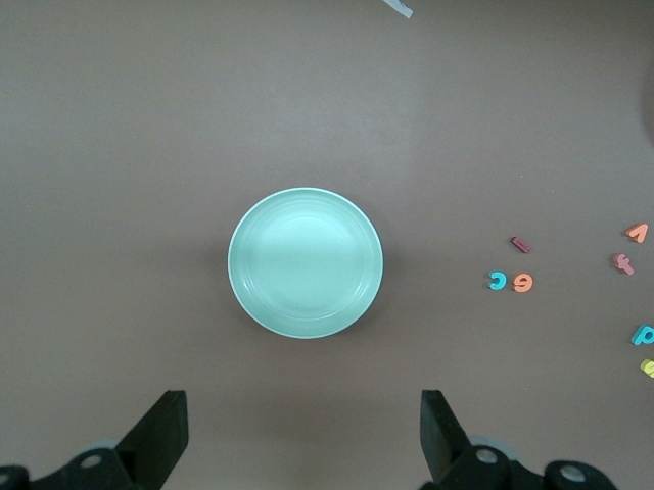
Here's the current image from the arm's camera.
How far in the gripper's pointing direction does the green plate located at <305, 260> lie beyond the fingertips?
Answer: 14.4 inches
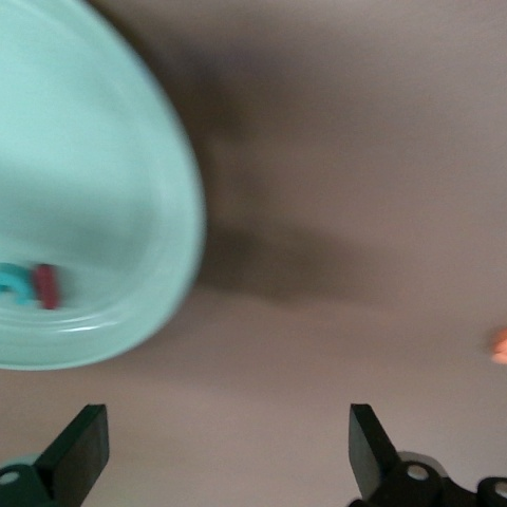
How far in the gripper's pointing direction does the green plate located at <54, 157> lie beyond the fingertips?
Answer: 1.0 inches
